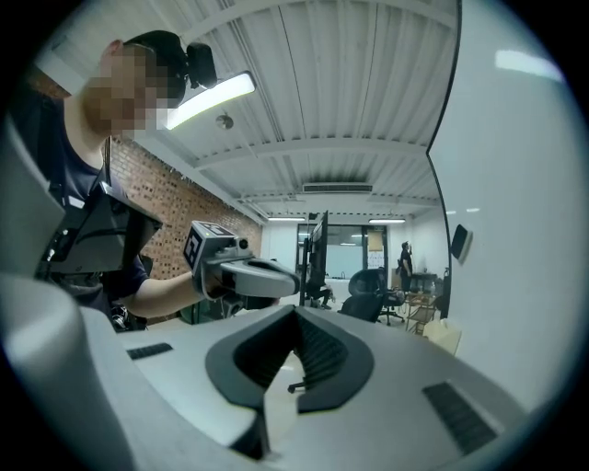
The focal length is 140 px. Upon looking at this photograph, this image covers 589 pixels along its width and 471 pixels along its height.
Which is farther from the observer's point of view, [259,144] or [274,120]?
[259,144]

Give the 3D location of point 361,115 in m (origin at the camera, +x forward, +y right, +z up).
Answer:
(1.312, 0.840, 1.462)

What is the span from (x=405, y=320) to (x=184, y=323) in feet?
13.00

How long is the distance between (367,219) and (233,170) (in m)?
4.02

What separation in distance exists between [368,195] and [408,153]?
1.16 meters

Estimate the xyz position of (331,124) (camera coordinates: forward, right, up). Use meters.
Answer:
(1.529, 0.508, 1.439)

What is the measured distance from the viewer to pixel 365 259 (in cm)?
401.0

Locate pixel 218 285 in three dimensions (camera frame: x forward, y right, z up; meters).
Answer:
(0.186, -0.112, -0.078)

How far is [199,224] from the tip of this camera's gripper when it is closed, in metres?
0.18

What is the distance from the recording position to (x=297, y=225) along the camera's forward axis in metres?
4.64

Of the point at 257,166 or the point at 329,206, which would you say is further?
the point at 329,206

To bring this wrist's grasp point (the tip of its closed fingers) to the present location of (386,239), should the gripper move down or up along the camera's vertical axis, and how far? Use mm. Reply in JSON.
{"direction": "down", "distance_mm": 152}

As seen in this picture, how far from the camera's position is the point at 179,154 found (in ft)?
5.94

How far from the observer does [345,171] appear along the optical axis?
8.253ft

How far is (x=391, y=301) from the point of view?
215.0 cm

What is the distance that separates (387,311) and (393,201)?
106.76 inches

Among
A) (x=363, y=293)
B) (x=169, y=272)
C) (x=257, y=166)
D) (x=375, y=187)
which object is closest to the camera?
(x=363, y=293)

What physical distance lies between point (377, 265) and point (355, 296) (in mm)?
4003

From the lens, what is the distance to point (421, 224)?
3.40 meters

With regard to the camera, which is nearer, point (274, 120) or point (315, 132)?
point (274, 120)

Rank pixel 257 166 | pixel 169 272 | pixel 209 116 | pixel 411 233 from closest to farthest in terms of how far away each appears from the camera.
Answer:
pixel 209 116, pixel 169 272, pixel 257 166, pixel 411 233

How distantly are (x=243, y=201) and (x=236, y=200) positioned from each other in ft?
0.93

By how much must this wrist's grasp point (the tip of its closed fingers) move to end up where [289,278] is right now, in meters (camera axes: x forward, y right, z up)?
(0.050, 0.002, 0.001)

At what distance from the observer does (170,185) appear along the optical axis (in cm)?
175.6

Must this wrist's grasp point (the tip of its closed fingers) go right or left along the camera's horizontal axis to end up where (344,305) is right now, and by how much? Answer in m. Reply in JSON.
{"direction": "right", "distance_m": 0.284}

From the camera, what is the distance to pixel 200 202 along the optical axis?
2432 mm

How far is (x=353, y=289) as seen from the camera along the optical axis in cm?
74.2
